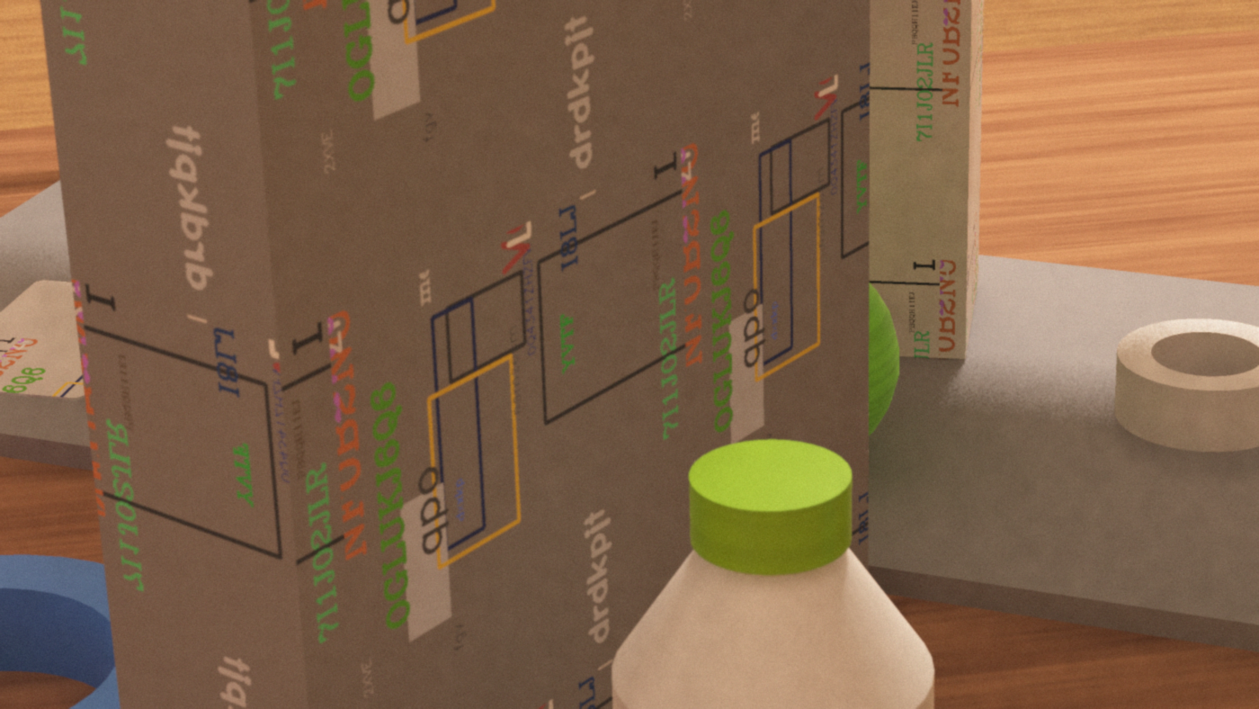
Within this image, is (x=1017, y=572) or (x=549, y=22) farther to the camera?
(x=1017, y=572)

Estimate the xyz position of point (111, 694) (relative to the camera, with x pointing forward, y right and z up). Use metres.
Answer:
(0.697, -0.122, -0.080)

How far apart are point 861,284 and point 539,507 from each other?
0.407 ft

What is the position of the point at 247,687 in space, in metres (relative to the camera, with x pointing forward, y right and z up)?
(0.589, -0.076, -0.066)

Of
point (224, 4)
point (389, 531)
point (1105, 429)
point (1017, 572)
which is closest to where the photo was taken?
point (224, 4)

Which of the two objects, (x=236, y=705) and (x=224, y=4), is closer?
(x=224, y=4)

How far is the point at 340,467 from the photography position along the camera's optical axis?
1.871ft

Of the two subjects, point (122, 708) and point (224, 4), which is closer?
point (224, 4)

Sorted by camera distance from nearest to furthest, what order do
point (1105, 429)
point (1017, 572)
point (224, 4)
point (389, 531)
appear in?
point (224, 4), point (389, 531), point (1017, 572), point (1105, 429)

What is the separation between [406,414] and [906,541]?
0.797ft

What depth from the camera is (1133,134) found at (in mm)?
1103

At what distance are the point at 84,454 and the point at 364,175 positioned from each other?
33.1 cm

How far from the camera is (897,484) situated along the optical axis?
2.700ft

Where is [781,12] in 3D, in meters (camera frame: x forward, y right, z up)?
(0.657, 0.034, 0.076)

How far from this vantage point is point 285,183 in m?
0.540

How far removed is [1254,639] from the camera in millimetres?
746

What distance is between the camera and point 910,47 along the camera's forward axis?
0.861m

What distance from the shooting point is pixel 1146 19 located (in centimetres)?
421.9

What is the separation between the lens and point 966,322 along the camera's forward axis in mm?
894

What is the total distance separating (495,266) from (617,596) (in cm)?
9.8

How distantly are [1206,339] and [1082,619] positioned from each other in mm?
138

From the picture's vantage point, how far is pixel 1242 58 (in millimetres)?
1182

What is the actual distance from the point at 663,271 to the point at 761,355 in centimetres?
4.9
